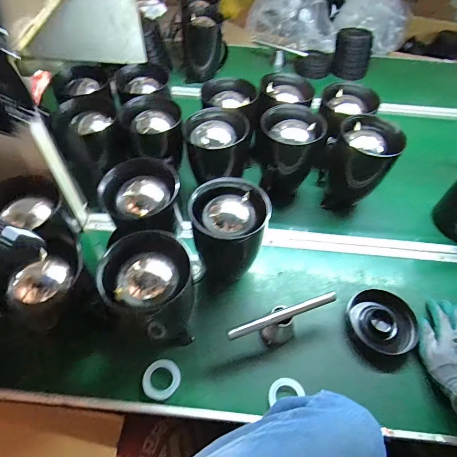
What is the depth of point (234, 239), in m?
0.540
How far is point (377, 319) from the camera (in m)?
0.583
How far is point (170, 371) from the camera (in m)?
0.533
